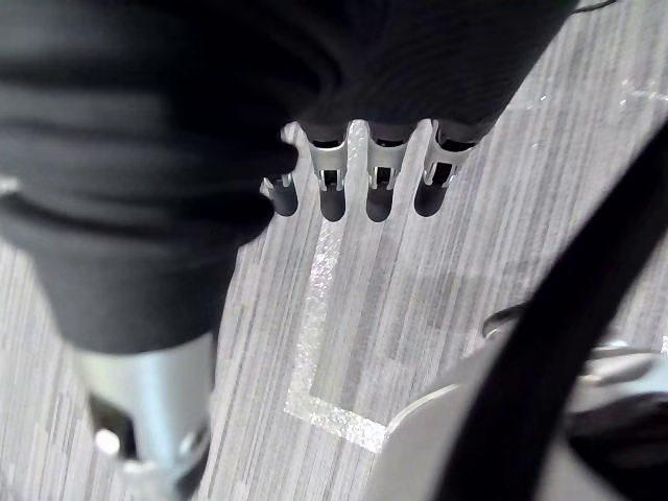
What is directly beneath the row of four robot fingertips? the streaked grey floor
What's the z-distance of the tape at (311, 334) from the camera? about 24.1 inches
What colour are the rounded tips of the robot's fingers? black
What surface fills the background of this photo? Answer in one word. floor
